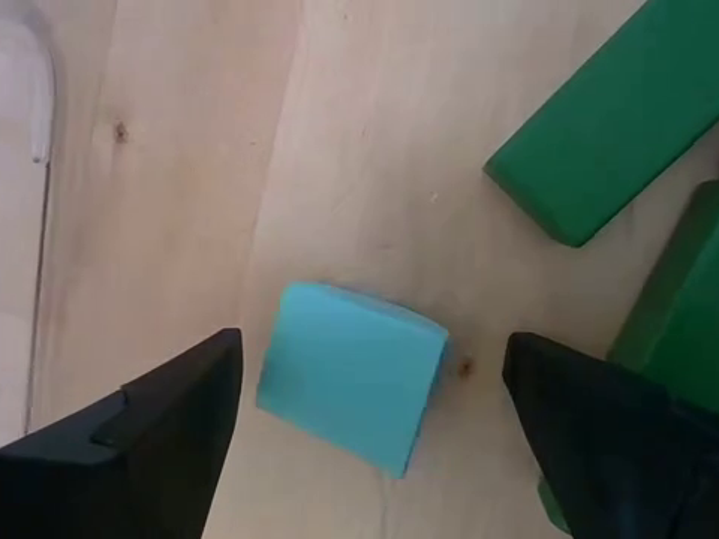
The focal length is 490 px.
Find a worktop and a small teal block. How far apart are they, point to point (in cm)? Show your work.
Worktop: at (348, 165), depth ≈ 11.1 cm
Small teal block: at (352, 375), depth ≈ 9.6 cm
Gap across the image ≈ 4.5 cm
Depth gap = 11.1 - 9.6 = 1.5 cm
Distance = √(gap across the image² + depth gap²) = √(4.5² + 1.5²) = 4.7 cm
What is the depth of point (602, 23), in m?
0.099
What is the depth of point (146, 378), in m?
0.080
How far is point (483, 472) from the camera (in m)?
0.112
